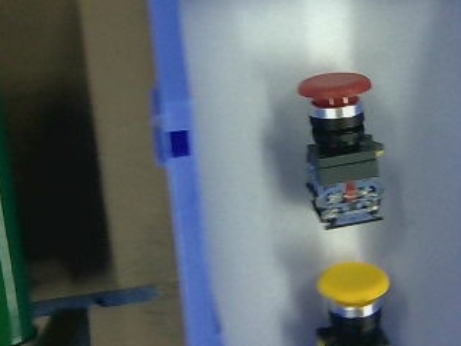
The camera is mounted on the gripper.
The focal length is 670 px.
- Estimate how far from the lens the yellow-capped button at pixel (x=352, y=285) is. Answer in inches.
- 14.3 inches, roughly.
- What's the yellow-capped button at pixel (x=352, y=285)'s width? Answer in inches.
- About 1.6 inches across.
